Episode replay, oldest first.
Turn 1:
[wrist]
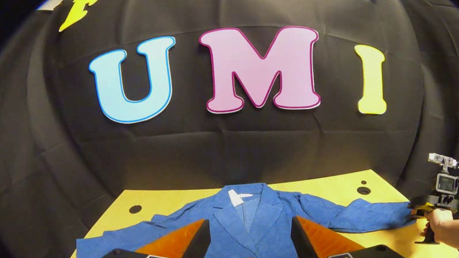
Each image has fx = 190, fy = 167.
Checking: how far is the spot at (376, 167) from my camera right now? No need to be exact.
605mm
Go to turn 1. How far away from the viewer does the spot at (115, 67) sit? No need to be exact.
511mm
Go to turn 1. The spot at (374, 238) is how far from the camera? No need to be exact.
273mm
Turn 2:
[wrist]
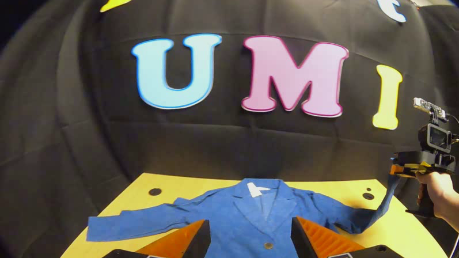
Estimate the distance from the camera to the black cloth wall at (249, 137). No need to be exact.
662mm
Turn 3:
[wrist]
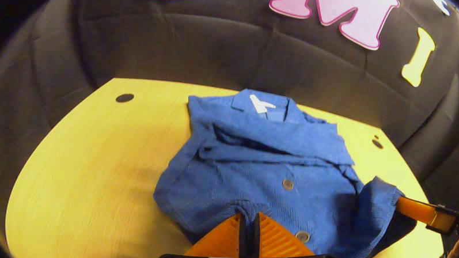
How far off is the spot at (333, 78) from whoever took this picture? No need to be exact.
518mm
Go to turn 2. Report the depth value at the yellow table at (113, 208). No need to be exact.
527mm
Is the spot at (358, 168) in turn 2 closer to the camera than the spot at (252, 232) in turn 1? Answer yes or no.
No
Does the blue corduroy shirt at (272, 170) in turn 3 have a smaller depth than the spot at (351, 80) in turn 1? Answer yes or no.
Yes
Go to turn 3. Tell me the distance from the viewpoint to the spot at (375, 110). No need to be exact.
576mm
